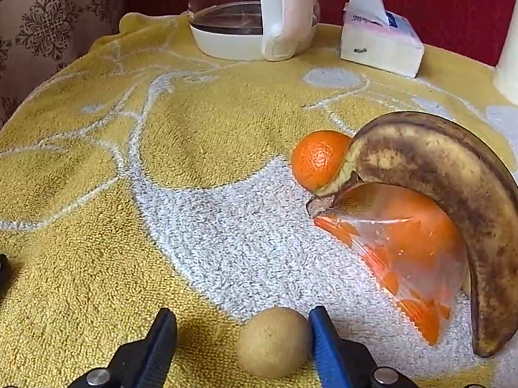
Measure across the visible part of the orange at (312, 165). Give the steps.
True size ~ 3.3 cm
Edge pixels: (302, 186), (330, 130)
Size in the image = sqrt((330 - 302)**2 + (186 - 130)**2) = 63 px
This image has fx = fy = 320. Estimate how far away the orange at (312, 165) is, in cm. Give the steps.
Depth = focal length * true size / size in the image = 320 * 3.3 / 63 = 16.8 cm
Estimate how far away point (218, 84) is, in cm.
25.6
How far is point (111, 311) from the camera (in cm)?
13.2
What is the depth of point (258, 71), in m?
0.280
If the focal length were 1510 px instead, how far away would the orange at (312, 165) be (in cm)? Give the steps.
Depth = focal length * true size / size in the image = 1510 * 3.3 / 63 = 79.1 cm
